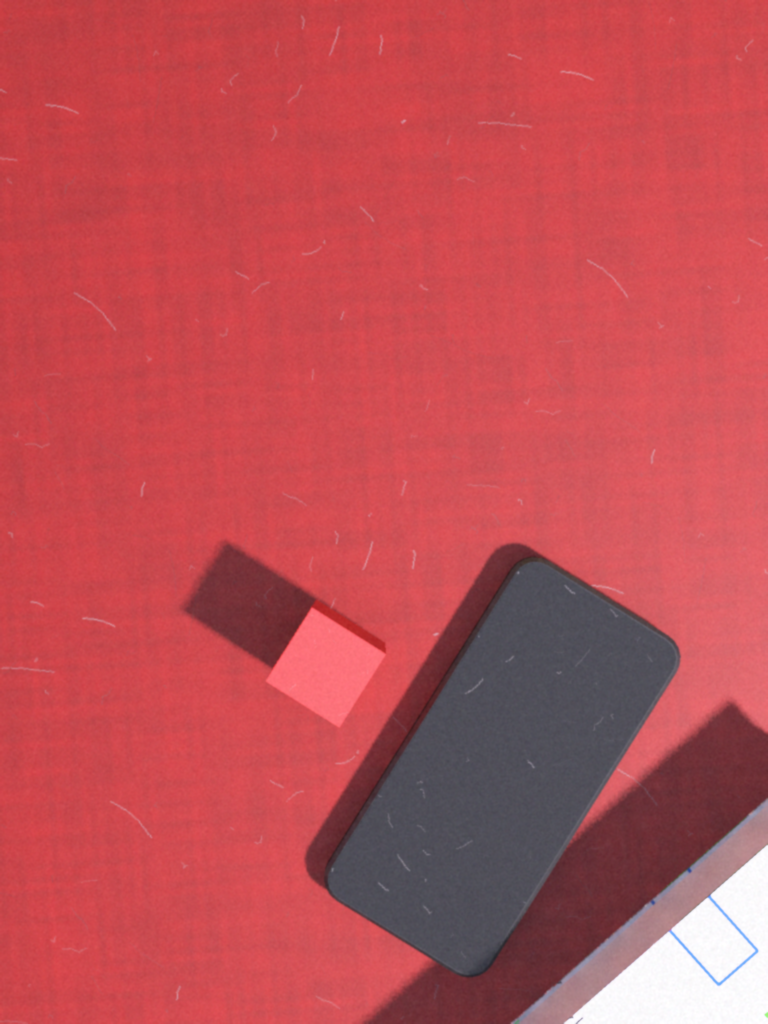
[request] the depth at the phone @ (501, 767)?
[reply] 48 centimeters
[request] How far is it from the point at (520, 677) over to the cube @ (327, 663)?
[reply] 7 centimeters
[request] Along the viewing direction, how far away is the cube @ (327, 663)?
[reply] 46 centimeters
